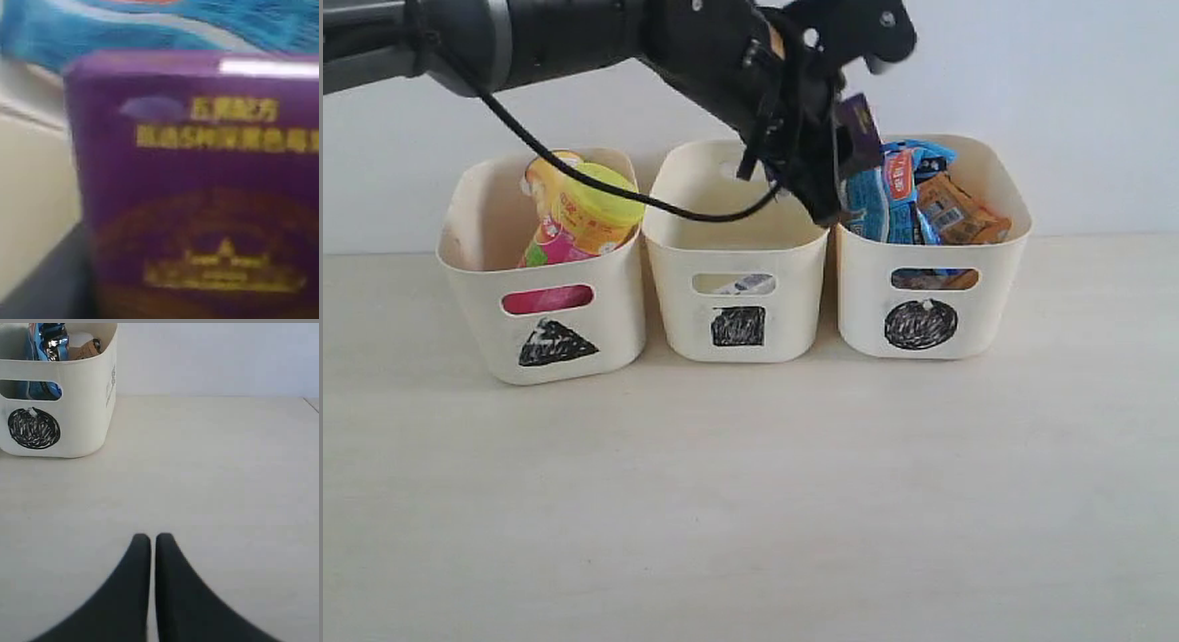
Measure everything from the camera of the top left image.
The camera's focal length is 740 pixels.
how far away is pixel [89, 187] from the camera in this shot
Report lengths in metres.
approx. 0.099 metres
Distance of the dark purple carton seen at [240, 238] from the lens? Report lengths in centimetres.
approx. 9.6 centimetres
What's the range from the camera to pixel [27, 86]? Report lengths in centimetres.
approx. 36.9 centimetres
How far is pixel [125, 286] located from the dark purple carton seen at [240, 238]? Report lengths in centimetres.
approx. 1.7 centimetres
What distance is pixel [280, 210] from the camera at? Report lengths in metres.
approx. 0.094 metres
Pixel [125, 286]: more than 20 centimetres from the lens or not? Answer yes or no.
no
